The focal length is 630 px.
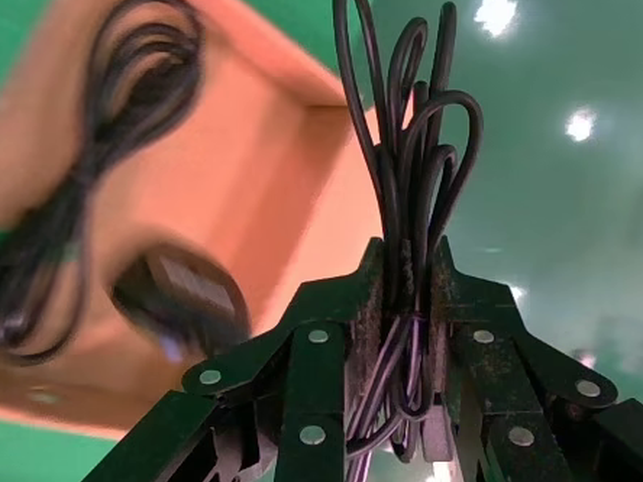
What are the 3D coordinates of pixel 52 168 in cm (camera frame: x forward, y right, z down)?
(35.3, -14.6, -3.9)

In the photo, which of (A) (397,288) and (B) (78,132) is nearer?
(A) (397,288)

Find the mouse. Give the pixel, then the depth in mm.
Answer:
(183, 303), 394 mm

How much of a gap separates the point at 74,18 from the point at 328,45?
17.3 centimetres

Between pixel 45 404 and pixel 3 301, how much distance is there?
2.45 inches

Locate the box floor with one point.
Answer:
(264, 180)

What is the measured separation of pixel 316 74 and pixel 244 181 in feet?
0.287

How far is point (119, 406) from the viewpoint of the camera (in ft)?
1.296

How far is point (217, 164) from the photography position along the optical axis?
416 millimetres

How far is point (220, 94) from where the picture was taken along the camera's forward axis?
407mm

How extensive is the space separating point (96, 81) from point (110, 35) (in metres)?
0.027

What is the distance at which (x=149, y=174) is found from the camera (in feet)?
1.278

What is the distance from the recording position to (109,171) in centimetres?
36.6

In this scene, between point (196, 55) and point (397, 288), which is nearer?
point (397, 288)

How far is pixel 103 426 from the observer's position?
36.8 cm

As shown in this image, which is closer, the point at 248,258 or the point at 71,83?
the point at 71,83

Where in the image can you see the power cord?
[84,194]

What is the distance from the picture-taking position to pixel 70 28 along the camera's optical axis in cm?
34.2

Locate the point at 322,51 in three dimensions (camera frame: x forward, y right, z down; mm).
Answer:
(445, 1, -133)

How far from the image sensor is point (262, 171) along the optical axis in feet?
1.443
